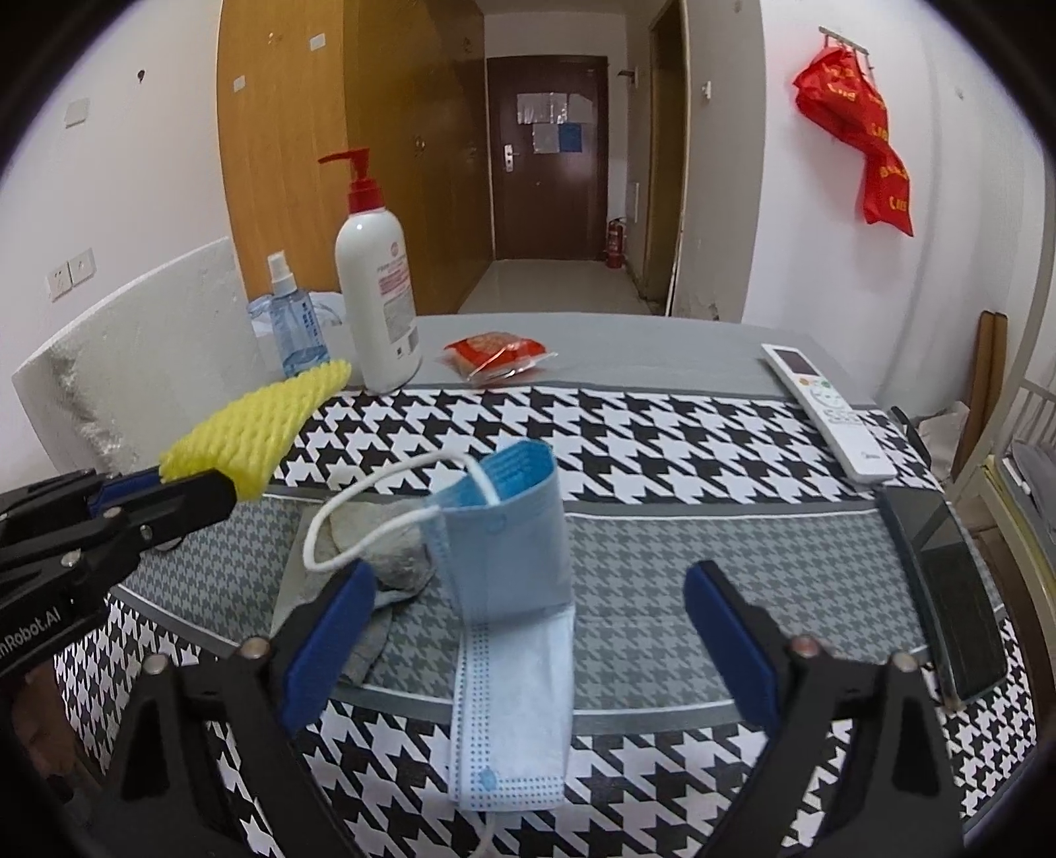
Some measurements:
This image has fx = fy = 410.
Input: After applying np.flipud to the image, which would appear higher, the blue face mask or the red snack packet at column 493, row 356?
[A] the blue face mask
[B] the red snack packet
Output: A
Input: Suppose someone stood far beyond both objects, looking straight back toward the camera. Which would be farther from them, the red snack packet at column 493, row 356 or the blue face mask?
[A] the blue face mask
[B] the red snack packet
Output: A
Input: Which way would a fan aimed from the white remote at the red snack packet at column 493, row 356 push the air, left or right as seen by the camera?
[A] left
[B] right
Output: A
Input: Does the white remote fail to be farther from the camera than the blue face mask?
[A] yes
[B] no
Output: B
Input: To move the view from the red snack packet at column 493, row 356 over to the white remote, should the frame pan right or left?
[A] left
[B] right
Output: B
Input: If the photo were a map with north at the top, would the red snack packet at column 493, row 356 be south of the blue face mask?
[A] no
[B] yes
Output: A
